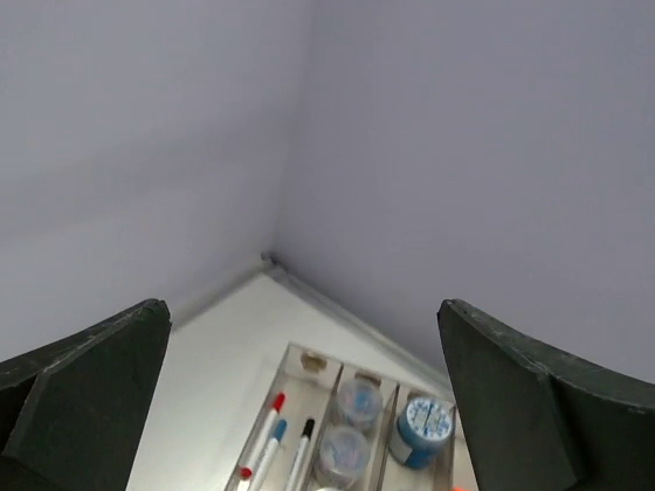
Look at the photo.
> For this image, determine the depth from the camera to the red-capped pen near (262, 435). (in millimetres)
~580 mm
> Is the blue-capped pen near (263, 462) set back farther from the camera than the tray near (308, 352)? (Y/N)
N
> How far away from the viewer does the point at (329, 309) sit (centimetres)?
~80.4 cm
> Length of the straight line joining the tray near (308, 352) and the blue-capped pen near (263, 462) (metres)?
~0.152 m
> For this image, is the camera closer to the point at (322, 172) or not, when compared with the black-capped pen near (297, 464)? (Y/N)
N
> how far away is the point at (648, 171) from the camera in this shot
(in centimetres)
~48.7 cm
